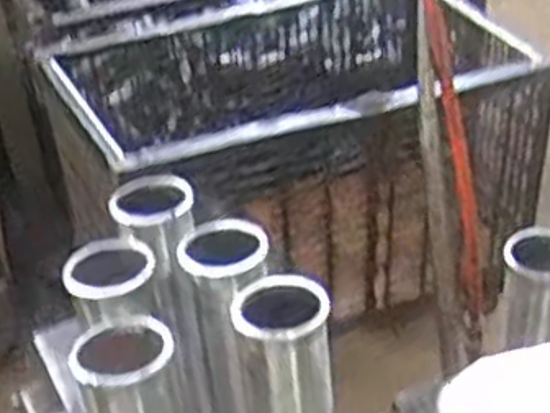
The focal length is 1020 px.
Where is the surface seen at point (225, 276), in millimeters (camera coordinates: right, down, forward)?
(-28, 39, 575)

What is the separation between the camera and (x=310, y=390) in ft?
1.82

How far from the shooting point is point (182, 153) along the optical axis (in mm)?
1679

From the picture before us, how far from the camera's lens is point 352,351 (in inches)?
80.64

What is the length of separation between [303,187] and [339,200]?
0.07 metres

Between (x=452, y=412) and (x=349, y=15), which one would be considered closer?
(x=452, y=412)

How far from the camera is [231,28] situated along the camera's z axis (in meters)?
2.08

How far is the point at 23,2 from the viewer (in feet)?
6.84

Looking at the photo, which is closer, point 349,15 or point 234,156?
point 234,156

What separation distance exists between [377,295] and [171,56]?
0.62 m

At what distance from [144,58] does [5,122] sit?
35.2cm

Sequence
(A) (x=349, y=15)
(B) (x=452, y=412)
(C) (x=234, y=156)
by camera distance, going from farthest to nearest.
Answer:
(A) (x=349, y=15)
(C) (x=234, y=156)
(B) (x=452, y=412)

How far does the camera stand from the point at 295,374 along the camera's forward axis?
0.55 m

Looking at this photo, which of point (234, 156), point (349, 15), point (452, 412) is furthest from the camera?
point (349, 15)

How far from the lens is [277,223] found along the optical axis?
1837 millimetres

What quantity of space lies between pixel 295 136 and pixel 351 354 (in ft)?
1.73

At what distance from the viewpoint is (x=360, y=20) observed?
2158 millimetres

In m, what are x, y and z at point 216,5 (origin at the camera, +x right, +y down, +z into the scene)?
(-0.123, -0.433, 2.233)

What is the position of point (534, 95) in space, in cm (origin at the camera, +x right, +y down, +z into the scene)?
(45.9, -19.5, 177.6)

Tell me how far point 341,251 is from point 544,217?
3.221 ft

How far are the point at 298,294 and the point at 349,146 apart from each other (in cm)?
122.2

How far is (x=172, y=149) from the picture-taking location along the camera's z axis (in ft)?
5.45
